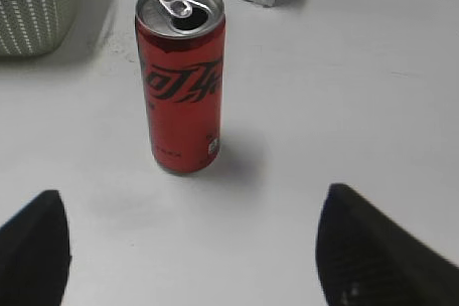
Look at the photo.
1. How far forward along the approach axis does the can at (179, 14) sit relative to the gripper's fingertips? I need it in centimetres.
18.8 cm.
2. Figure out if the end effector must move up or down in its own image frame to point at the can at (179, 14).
Up.
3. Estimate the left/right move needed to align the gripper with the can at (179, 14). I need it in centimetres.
Left 0.6 cm.
